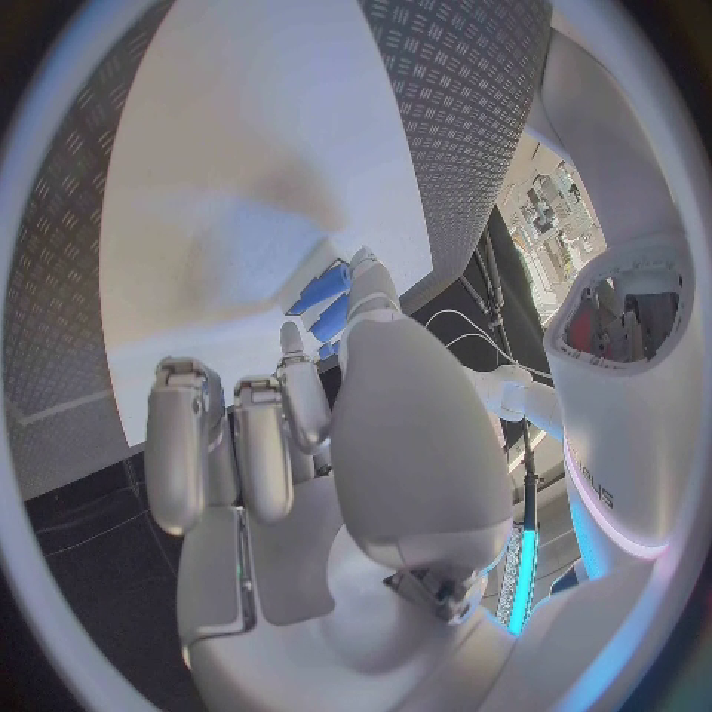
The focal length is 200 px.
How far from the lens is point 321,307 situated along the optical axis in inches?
6.22

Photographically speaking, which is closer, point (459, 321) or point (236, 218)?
point (236, 218)

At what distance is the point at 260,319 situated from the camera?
15.6 centimetres

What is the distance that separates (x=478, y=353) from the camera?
888mm

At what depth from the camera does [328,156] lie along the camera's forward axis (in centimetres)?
7.3

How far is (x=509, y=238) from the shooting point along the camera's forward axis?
1037 mm

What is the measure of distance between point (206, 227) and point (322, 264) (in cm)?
7.5

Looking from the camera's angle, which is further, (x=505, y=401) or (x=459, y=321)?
(x=459, y=321)

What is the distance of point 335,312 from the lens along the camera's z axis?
6.22 inches

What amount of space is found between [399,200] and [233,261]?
0.384ft

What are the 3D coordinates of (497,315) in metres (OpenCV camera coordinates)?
(0.537, -0.114, 0.596)

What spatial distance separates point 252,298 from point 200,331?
0.140 feet

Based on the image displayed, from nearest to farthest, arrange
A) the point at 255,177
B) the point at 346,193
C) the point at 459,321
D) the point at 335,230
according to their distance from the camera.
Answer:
the point at 255,177
the point at 346,193
the point at 335,230
the point at 459,321

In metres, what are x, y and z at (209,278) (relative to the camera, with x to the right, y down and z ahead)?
(-0.074, -0.033, 0.089)

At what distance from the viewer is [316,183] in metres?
0.08

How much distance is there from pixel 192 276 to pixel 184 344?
0.06 metres

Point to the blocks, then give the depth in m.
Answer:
(319, 289), 0.131 m

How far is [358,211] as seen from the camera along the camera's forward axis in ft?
0.38
